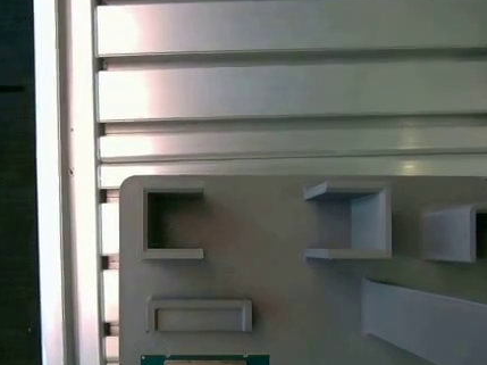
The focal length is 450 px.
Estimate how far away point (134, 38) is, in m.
0.27
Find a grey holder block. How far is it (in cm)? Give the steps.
Location: (486, 231)
Edges: (474, 204), (474, 262)
Size in the image = 262 - 204 = 58 px
True size ≈ 2.9 cm
Distance from the camera = focal length · true size / size in the image = 450 · 2.9 / 58 = 22.5 cm
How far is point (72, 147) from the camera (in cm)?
26.9
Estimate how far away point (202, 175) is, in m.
0.26
